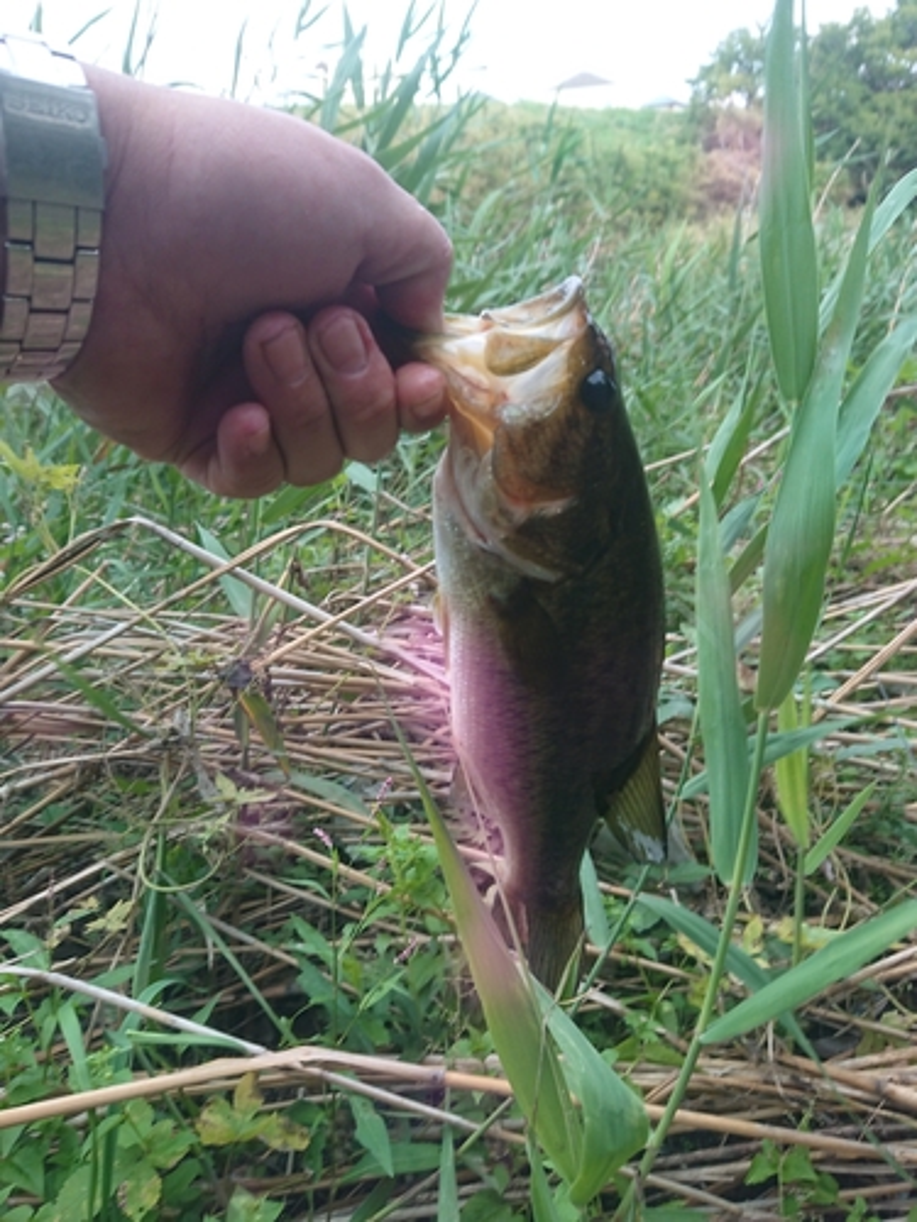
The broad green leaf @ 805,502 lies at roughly 0.362 m from the camera.
